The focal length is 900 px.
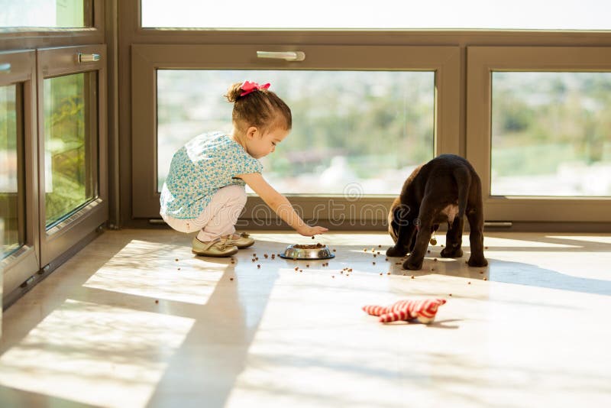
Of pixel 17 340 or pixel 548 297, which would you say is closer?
pixel 17 340

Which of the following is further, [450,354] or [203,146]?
[203,146]

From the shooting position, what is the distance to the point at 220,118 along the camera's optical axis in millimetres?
3980

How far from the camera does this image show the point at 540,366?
2.05 meters

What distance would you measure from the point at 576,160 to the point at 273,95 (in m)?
1.43

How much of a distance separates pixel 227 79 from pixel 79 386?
226cm

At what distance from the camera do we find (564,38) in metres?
3.91

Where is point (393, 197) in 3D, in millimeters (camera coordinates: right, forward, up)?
(390, 3996, 29)

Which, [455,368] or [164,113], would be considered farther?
[164,113]

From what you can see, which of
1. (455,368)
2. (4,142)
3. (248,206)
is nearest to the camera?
(455,368)

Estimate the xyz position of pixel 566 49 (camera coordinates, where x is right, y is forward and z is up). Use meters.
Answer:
(1.12, 3.89, 0.67)

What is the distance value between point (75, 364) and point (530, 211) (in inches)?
97.0

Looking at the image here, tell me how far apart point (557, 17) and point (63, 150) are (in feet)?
7.12

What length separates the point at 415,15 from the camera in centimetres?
394

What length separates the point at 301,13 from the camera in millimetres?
3939

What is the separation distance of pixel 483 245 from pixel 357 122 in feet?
2.73

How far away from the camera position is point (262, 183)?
3.41 meters

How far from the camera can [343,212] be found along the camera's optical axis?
4.00m

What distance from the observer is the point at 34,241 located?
112 inches

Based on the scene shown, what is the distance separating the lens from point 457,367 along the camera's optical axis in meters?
2.04

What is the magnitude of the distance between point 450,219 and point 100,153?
1.52 meters

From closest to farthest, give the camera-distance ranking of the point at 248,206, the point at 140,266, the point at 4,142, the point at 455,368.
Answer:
the point at 455,368, the point at 4,142, the point at 140,266, the point at 248,206

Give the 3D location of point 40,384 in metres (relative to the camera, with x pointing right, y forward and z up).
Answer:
(-0.56, 1.91, -0.38)
